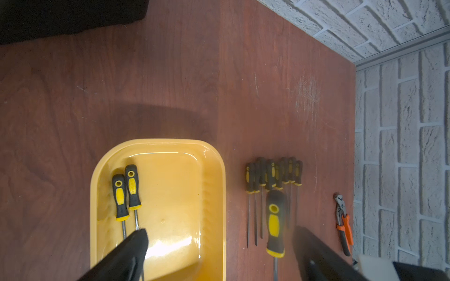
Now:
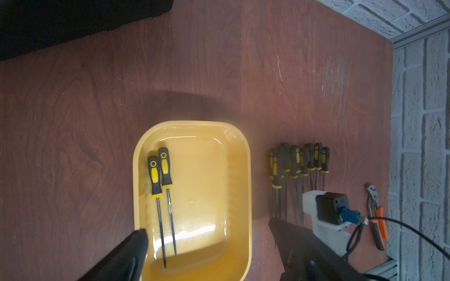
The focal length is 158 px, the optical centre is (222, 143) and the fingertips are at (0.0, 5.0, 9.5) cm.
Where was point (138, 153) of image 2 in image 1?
[99, 173]
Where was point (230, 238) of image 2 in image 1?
[205, 258]
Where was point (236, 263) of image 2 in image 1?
out of view
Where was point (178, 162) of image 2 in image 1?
[149, 179]
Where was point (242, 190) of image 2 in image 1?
[216, 209]
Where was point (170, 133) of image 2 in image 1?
[140, 149]
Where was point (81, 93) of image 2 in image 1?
[30, 103]
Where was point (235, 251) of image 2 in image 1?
[209, 272]
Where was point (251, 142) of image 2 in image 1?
[227, 158]
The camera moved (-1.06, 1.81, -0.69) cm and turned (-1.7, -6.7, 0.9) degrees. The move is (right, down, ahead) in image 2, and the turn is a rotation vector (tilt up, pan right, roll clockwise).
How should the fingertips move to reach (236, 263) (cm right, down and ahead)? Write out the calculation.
Match in image 1: out of view, so can't triangulate
Depth by eye ~ 26.2 cm
Right of the camera ~ 2.4 cm
Down from the camera ~ 18.6 cm
Offset = (right, down, depth) - fingertips = (2.4, 18.6, 26.2) - (0.0, 5.0, 9.5) = (2.4, 13.6, 16.7) cm
Between the fingers? no
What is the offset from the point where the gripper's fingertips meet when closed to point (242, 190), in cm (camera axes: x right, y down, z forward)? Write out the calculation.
Match in image 1: (216, 209)
Lens distortion: small, but non-square pixels can throw off triangulation
Depth by eye ~ 26.3 cm
Right of the camera ~ 3.4 cm
Down from the camera ~ 7.3 cm
Offset = (right, down, depth) - fingertips = (3.4, 7.3, 26.3) - (0.0, 5.0, 9.5) = (3.4, 2.3, 16.8) cm
Between the fingers? no
